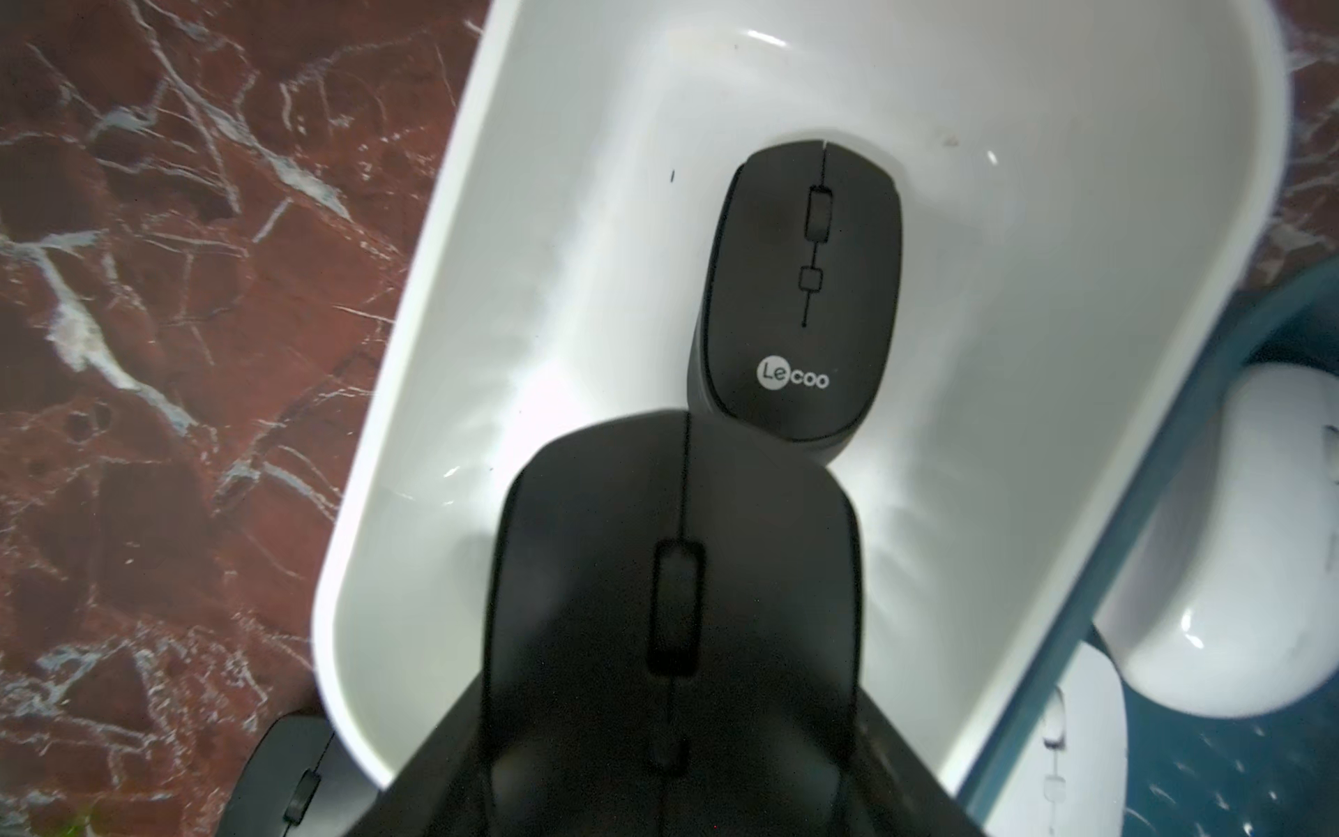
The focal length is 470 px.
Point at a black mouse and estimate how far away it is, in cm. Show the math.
Location: (792, 338)
Endpoints: (707, 274), (895, 315)
Size in pixels = √((895 − 707)² + (315 − 274)²) = 192 px
Actual size ≈ 5.8 cm
Depth = focal length × actual size / size in pixels = 470 × 5.8 / 192 = 14.2 cm
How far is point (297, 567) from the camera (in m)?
0.19
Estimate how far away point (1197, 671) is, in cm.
15.2
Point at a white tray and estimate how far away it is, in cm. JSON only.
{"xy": [1076, 132], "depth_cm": 12.2}
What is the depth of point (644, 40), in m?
0.15
